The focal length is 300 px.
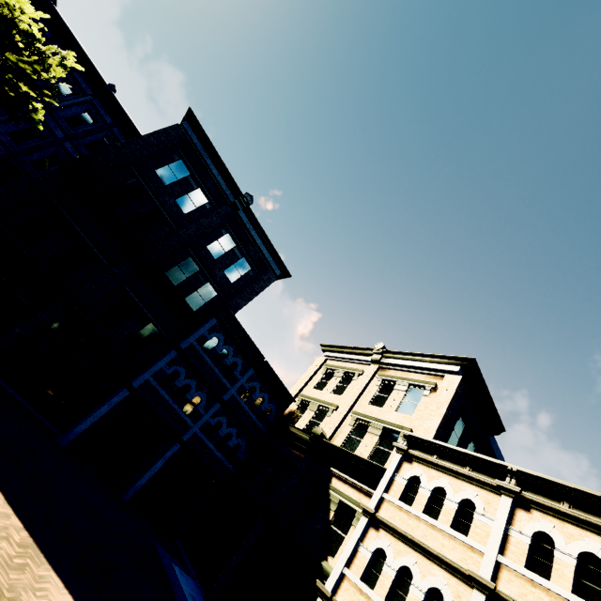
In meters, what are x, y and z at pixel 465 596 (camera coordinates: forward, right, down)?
(8.35, 4.58, 8.23)

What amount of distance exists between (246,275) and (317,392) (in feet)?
30.4

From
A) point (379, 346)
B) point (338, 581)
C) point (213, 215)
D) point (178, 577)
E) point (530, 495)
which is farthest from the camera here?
point (379, 346)

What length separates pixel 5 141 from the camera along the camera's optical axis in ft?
53.2

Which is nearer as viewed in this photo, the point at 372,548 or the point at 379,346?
the point at 372,548

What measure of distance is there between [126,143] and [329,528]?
822 inches

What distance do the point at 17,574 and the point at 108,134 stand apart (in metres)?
21.7

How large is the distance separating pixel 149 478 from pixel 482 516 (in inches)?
578

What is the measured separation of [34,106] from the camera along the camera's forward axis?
503 inches

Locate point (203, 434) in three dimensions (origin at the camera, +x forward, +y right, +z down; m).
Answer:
(16.92, -5.47, 7.54)

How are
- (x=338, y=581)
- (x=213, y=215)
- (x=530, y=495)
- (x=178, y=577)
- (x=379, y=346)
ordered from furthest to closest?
(x=379, y=346) > (x=213, y=215) > (x=178, y=577) > (x=338, y=581) > (x=530, y=495)

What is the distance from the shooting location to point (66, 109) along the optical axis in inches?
706

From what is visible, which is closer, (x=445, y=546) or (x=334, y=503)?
(x=445, y=546)

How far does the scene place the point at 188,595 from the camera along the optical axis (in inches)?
448

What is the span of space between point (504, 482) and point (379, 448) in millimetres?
5685

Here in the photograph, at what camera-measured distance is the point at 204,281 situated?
18.1 m

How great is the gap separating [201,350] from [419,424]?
474 inches

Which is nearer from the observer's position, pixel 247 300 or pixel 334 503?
pixel 334 503

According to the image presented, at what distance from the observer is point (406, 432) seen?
13.2 metres

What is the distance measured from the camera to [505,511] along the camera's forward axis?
933 centimetres

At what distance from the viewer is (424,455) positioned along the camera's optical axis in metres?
12.1

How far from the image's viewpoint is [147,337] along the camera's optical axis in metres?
16.2

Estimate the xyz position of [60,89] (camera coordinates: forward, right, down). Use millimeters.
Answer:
(17828, -14235, -12508)
